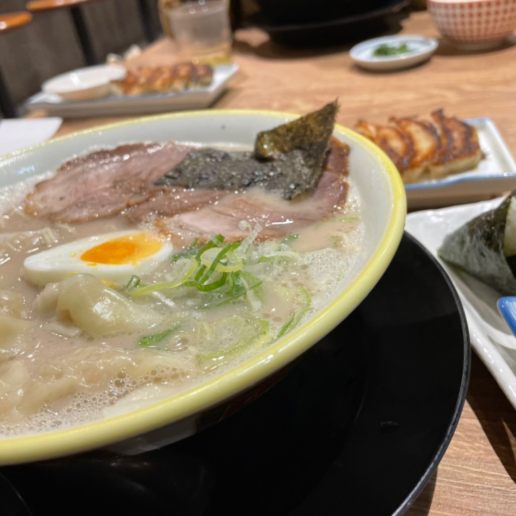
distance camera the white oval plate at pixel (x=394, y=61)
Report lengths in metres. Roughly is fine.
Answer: 0.76 m
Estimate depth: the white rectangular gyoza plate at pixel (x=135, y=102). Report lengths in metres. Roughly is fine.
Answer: 0.75 m
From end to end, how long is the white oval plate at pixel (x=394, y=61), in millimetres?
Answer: 91 mm
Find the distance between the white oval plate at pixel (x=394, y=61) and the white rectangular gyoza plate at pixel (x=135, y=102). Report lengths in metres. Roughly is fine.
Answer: 0.27 m
